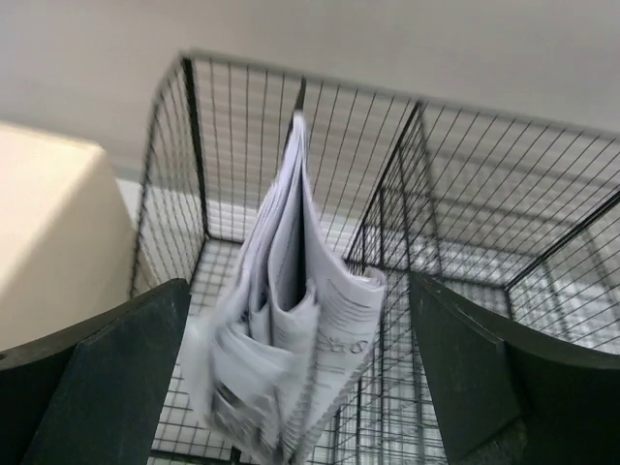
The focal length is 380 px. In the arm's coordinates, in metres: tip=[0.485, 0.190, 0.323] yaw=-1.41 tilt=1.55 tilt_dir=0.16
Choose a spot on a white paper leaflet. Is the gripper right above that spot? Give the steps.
White paper leaflet: pixel (272, 362)
Going straight down, the gripper lands at: (288, 329)
Offset right in the image ≈ -0.006 m
Offset up in the image ≈ -0.012 m
Image right, in the arm's axes = (cos(yaw), sin(yaw)) = (cos(-1.41), sin(-1.41)) = (0.160, -0.987)
Image up, in the arm's axes = (-sin(yaw), cos(yaw)) = (0.987, 0.160)
Move = offset right × image right + offset up × image up = -0.006 × (0.160, -0.987) + (-0.012) × (0.987, 0.160) = (-0.013, 0.004) m
Goal = tip + move = (0.485, 0.190) + (-0.013, 0.004) = (0.472, 0.194) m
Distance to move = √((-0.013)² + 0.004²) = 0.014 m
Lined up (within 0.02 m)? 0.014 < 0.02, so yes
